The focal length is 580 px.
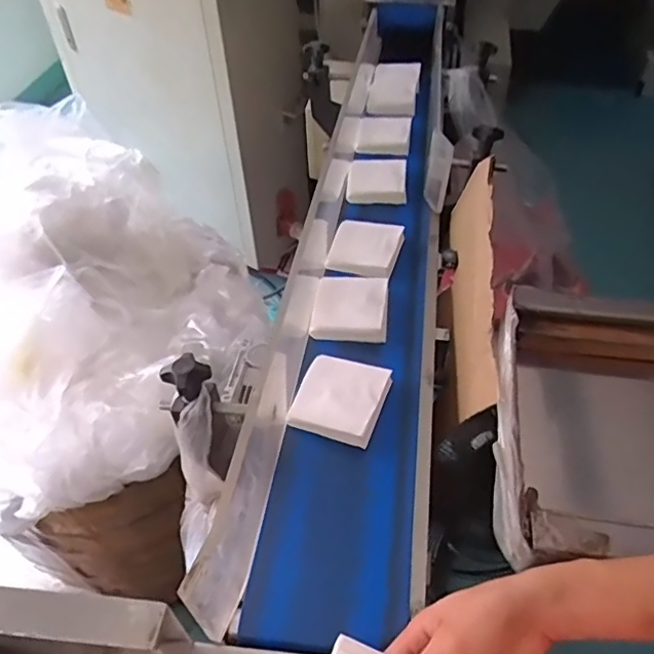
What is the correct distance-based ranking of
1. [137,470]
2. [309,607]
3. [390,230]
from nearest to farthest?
[309,607] < [137,470] < [390,230]

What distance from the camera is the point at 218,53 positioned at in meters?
1.560

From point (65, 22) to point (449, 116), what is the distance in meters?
1.332

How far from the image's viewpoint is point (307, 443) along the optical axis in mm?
614

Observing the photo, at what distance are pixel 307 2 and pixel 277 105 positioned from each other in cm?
27.8

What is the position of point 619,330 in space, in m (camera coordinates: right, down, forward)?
(0.320, 0.004, 0.622)

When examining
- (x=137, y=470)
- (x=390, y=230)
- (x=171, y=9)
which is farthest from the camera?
(x=171, y=9)

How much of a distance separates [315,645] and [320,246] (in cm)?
51.4

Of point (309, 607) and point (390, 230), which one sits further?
point (390, 230)

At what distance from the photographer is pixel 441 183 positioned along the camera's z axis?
923mm

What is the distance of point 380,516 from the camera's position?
0.561 metres

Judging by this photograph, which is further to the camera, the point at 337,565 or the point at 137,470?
the point at 137,470

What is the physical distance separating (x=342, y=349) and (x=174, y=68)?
4.321ft

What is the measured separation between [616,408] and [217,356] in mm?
634

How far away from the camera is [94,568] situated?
1111mm

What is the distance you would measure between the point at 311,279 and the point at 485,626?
48.2cm

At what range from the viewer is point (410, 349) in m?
0.708

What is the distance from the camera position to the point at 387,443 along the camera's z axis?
1.994 feet

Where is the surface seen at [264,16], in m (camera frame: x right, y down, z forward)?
(-0.159, -0.795, 1.550)

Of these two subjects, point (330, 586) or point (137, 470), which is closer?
point (330, 586)

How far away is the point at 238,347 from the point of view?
0.828 m

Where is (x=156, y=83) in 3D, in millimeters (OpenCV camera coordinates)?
(-501, -714, 1774)

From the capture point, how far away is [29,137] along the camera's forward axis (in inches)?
39.50
